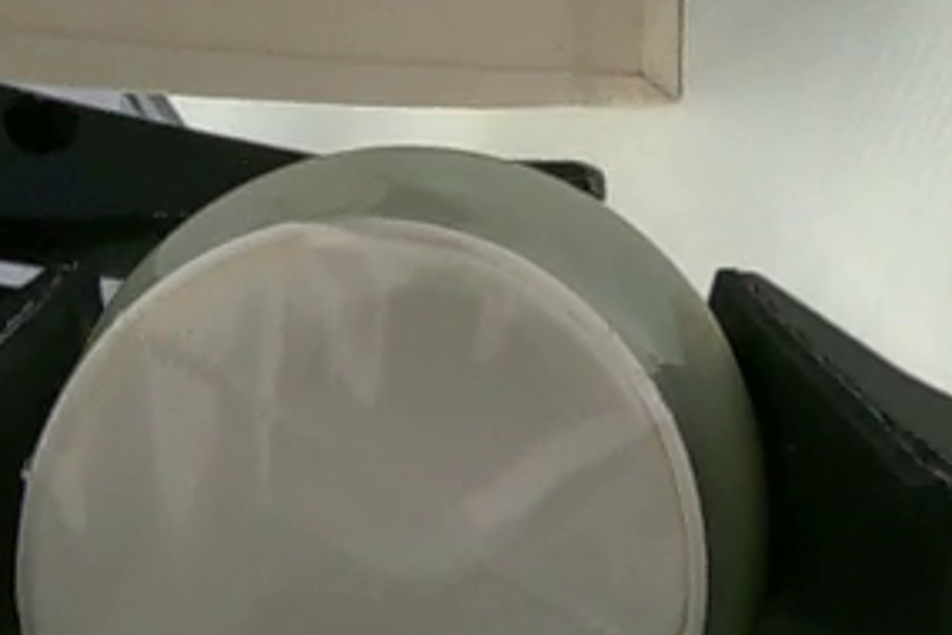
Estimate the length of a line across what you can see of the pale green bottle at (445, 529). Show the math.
Actual size ≈ 5.9 cm
Endpoints: (21, 529), (763, 529)
Size in the image = 763 − 21 = 742 px
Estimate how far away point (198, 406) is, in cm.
9.1
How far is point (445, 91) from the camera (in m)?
0.395
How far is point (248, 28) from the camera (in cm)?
35.0
